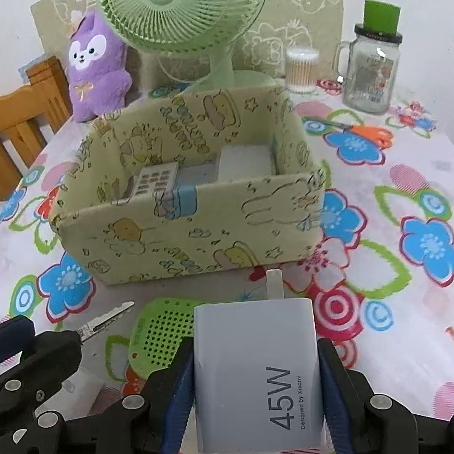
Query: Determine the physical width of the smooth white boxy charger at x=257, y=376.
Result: 43 millimetres
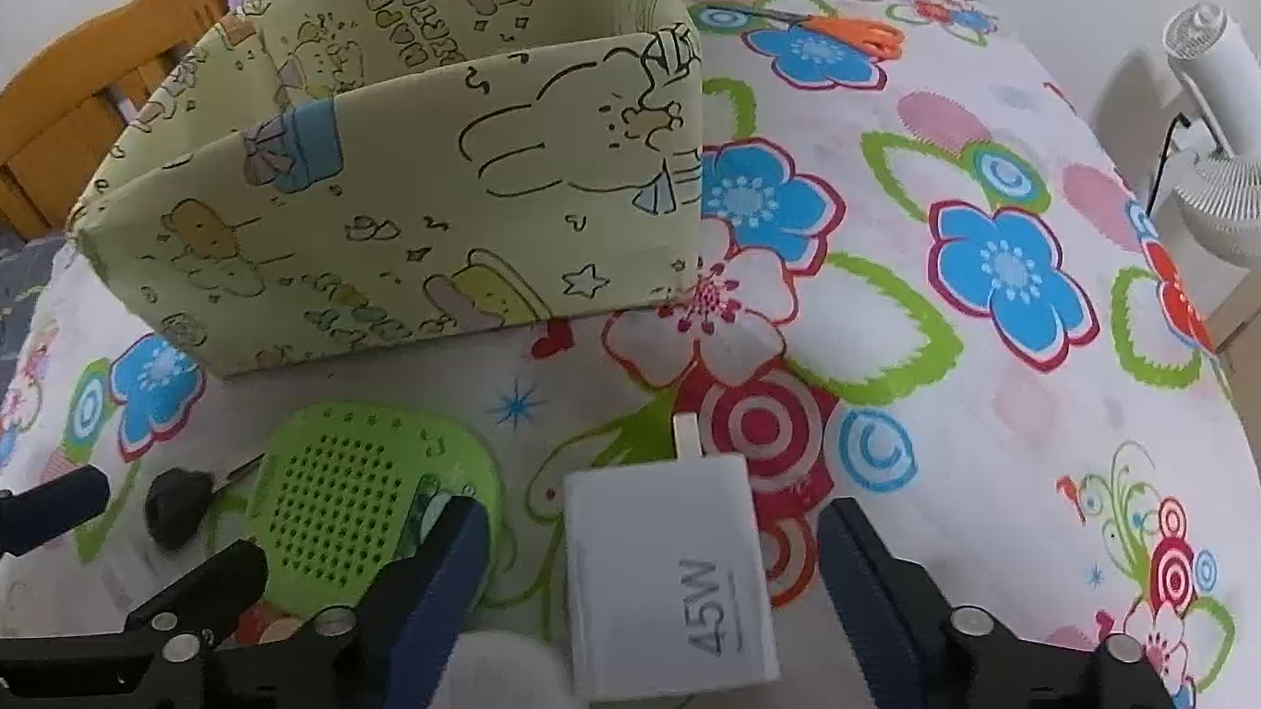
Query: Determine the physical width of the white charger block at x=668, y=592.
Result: 44 millimetres
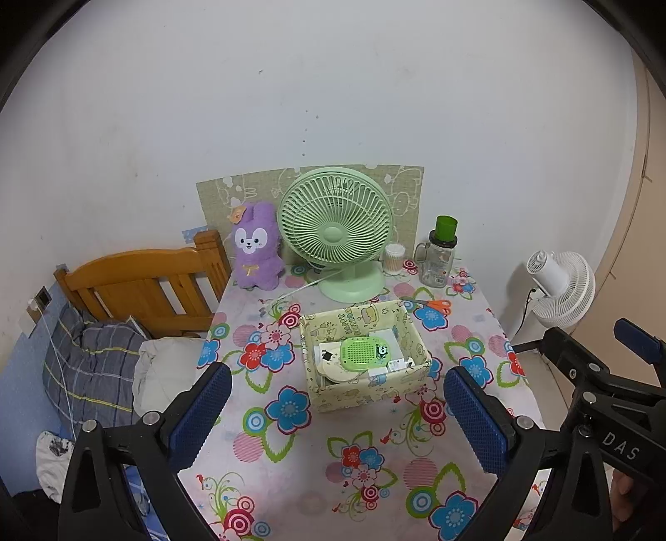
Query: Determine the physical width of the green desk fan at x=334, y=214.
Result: 214 millimetres
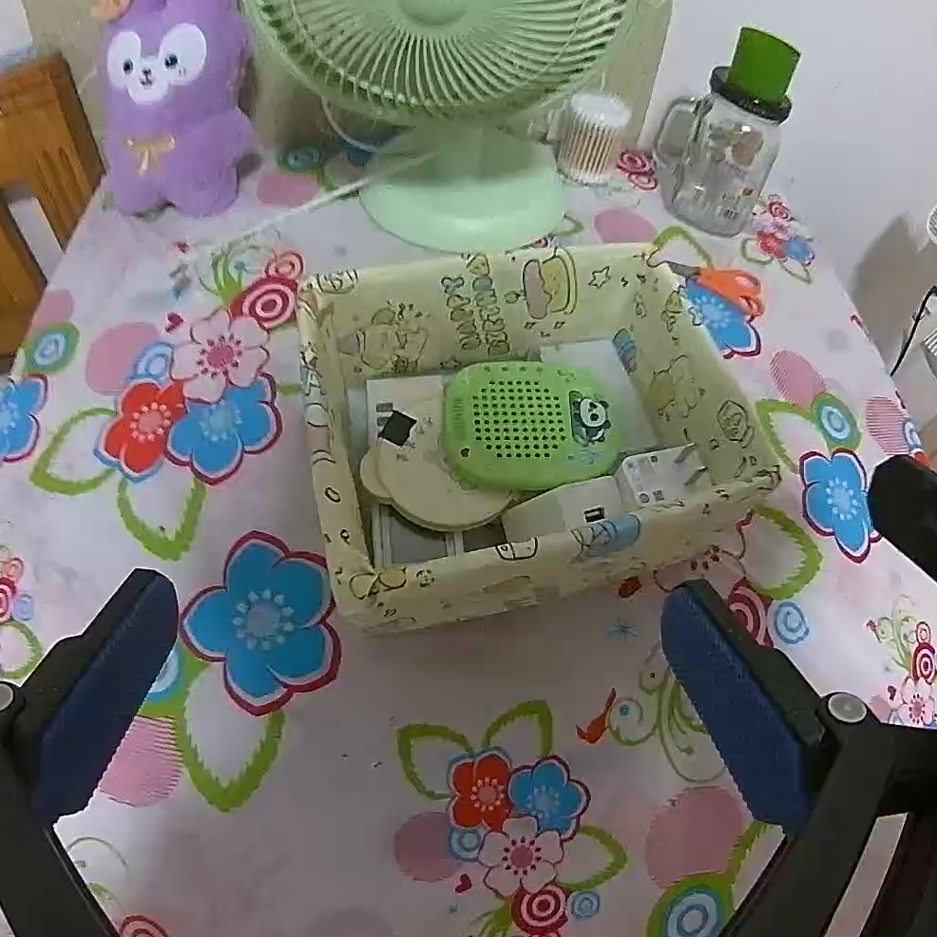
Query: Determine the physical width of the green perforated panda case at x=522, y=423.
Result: 87 millimetres
